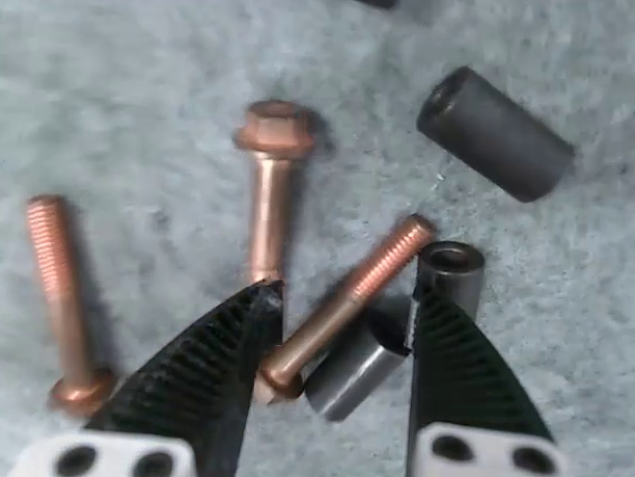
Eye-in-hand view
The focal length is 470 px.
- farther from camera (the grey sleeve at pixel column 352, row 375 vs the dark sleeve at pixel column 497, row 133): grey sleeve
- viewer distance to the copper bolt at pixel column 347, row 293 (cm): 14.0
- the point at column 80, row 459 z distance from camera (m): 0.074
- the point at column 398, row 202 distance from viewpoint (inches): 5.2
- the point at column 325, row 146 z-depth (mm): 128
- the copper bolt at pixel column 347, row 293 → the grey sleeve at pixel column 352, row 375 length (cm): 2.6
